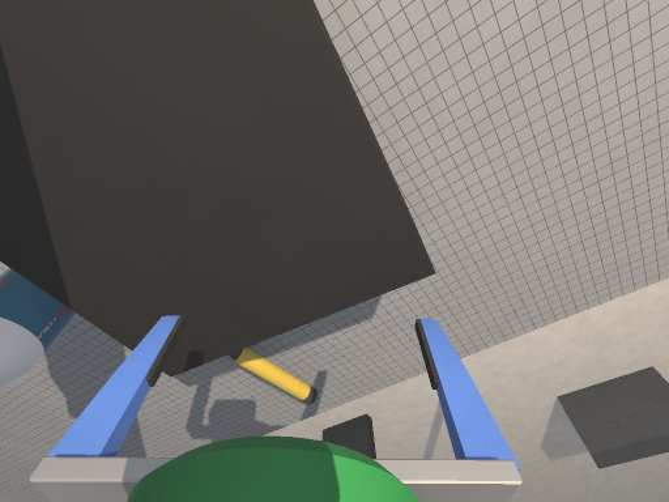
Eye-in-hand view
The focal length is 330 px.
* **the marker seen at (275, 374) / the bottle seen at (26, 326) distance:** 20.5 cm
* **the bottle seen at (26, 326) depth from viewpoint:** 21.1 cm
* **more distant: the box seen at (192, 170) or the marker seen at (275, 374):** the marker
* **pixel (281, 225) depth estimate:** 17.9 cm
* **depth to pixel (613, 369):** 157.6 cm
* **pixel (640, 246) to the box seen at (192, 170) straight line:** 34.5 cm
